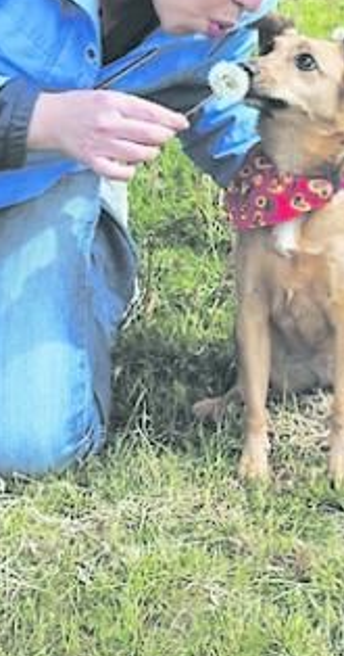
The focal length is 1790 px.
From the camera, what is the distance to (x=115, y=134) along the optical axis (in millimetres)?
2679

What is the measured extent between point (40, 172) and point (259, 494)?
69 cm

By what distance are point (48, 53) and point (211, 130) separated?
19.2 inches

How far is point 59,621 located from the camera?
2781 mm

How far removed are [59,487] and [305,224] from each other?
0.62 m

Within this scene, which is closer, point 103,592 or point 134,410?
point 103,592

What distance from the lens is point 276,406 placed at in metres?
3.52

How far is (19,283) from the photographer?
323 cm

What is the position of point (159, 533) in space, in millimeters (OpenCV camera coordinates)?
(-21, 343, 3024)

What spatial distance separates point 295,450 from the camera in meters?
3.36

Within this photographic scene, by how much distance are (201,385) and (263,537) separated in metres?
0.56

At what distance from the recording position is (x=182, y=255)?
3936 millimetres

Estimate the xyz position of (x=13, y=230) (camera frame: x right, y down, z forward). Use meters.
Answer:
(-0.29, -0.18, 3.24)

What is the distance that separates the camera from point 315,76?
2945 millimetres

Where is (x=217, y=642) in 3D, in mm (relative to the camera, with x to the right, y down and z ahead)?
(69, 475, 2751)

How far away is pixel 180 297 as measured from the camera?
3797mm

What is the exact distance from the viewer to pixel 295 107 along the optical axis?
2978mm

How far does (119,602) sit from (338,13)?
2948 mm

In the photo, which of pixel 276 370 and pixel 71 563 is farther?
pixel 276 370

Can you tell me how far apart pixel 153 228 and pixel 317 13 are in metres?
1.58
